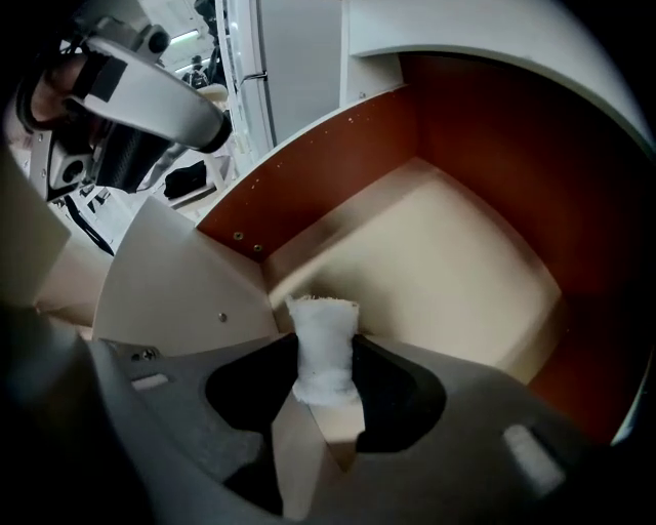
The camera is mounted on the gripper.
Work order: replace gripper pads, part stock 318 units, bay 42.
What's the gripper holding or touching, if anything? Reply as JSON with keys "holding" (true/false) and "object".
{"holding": true, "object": "small white soft-looking item"}
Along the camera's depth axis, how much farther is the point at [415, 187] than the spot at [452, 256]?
approximately 4.1cm
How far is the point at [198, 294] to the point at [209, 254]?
approximately 4.9cm
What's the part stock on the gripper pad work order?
The part stock is 318 units.
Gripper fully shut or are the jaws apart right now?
The jaws are partly open, with a gap between the two black fingertips.
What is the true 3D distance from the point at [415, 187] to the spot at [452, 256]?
approximately 9.7cm
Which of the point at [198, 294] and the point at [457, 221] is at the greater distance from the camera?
the point at [457, 221]
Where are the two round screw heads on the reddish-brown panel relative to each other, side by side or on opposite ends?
The two screw heads are next to each other, near the lower left end of the reddish-brown panel.
